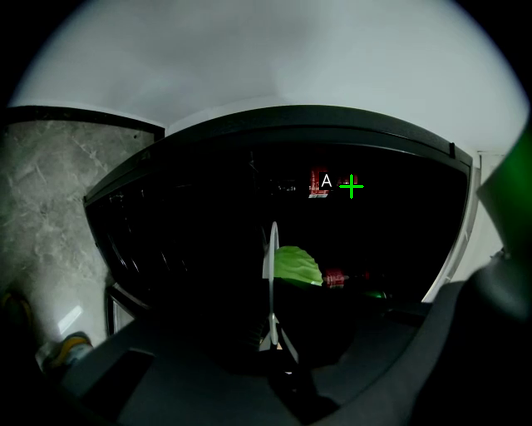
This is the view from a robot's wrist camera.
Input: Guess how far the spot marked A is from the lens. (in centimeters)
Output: 18.3 cm
